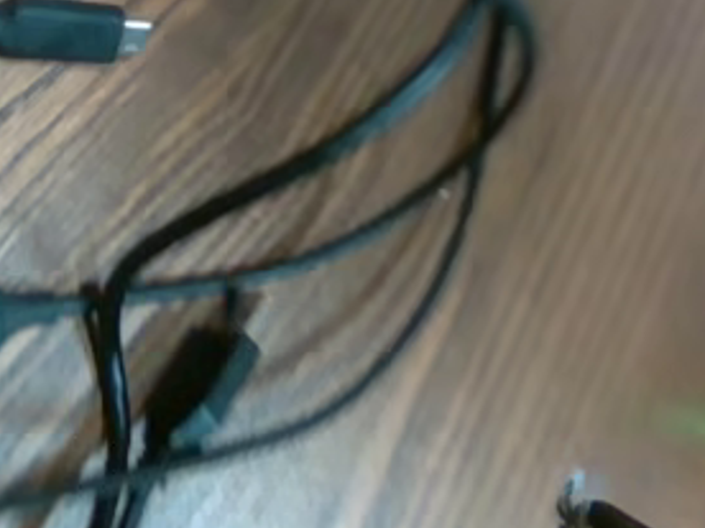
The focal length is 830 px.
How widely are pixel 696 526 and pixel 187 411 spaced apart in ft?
0.775

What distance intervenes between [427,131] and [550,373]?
0.299 feet

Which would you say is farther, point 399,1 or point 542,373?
point 542,373

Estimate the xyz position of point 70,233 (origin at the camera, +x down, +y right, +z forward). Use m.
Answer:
(-0.006, -0.059, 0.166)

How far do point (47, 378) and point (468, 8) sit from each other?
157mm

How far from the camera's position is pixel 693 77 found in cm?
32.4

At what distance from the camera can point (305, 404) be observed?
8.22 inches

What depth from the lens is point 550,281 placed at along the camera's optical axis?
27.2 cm

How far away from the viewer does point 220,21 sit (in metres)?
0.188

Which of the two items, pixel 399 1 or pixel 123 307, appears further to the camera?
pixel 399 1

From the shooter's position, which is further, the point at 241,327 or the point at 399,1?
the point at 399,1

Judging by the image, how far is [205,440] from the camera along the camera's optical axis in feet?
0.622

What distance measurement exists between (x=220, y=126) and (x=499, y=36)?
10.3 cm

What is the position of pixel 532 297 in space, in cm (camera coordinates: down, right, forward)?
(1.0, 5.4, 26.7)

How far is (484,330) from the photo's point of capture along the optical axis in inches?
9.92

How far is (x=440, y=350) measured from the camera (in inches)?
9.47

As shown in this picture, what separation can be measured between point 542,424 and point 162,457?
0.137 meters

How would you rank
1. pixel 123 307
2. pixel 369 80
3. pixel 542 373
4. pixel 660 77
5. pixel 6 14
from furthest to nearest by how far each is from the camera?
pixel 660 77, pixel 542 373, pixel 369 80, pixel 123 307, pixel 6 14

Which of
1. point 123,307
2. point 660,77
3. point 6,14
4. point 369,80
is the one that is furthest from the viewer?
point 660,77

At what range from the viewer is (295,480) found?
0.207m

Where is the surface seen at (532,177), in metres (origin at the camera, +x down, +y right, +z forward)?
(-0.027, 0.054, 0.265)

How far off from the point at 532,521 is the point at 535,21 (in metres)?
0.155

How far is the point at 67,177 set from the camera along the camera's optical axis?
0.165 m
